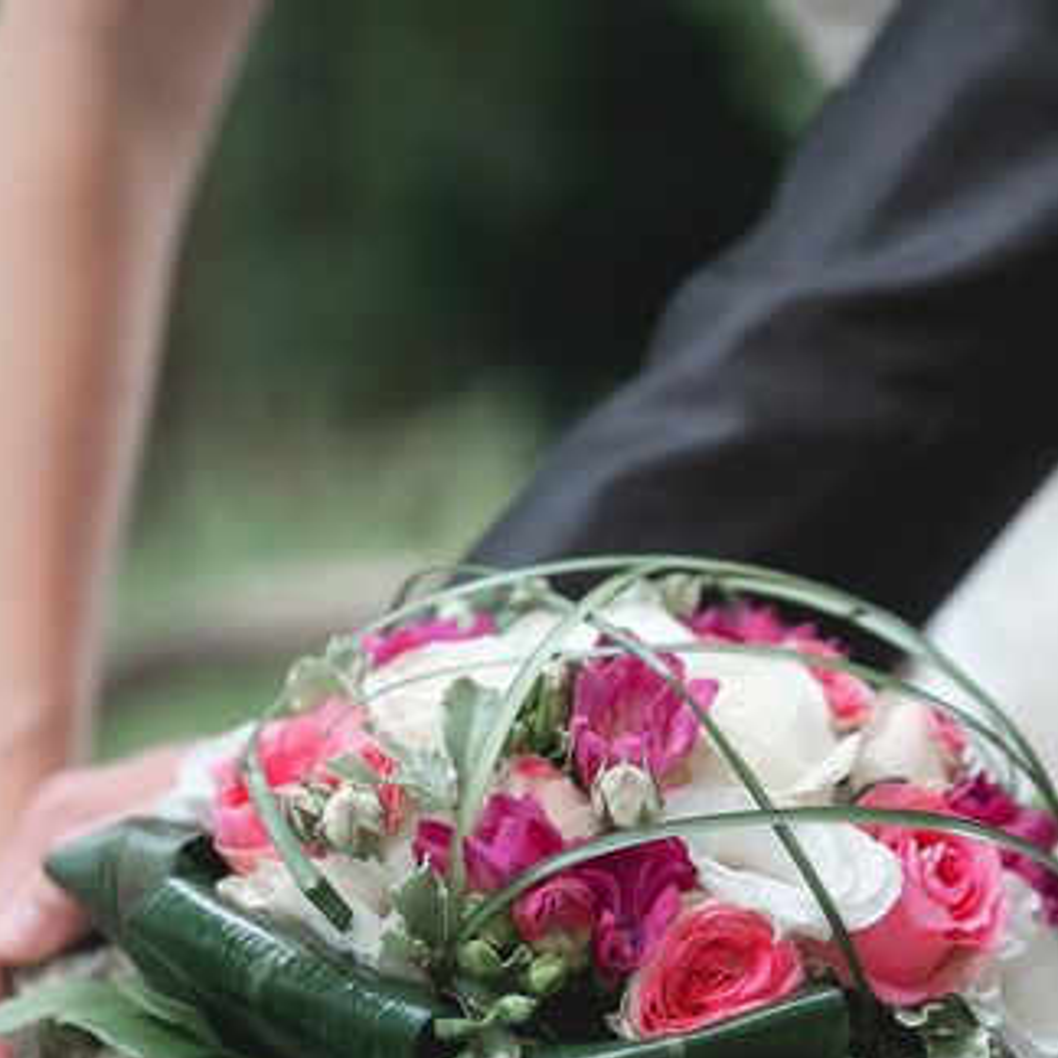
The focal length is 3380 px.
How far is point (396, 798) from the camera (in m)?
0.782
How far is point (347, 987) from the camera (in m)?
0.772
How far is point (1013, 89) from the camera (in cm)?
93.2
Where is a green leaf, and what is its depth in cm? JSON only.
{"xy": [253, 968], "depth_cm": 79.0}
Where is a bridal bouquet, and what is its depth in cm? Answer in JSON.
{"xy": [638, 958], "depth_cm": 76.8}
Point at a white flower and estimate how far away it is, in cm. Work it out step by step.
Position in the image: (775, 870)
Endpoints: (664, 817), (893, 902)
Size in pixels = sqrt((893 - 664)^2 + (902 - 817)^2) = 244 px
Actual size ≈ 5.6 cm
Distance = focal length * actual size / size in pixels = 3380 * 5.6 / 244 = 77.6 cm
